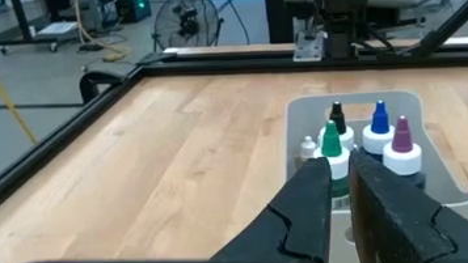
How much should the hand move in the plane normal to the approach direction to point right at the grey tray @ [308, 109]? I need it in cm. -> right: 0.2 cm / down: 11.3 cm
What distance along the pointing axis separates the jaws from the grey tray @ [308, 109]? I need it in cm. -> 31.6 cm
